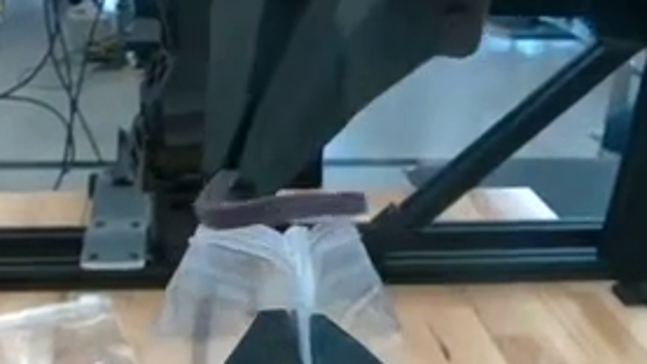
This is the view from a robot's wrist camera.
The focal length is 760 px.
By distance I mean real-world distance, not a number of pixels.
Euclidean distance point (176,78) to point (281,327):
432 millimetres
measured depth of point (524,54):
4295 millimetres
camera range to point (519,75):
3997 millimetres
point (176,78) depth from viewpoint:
511 millimetres
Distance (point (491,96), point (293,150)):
3574 millimetres
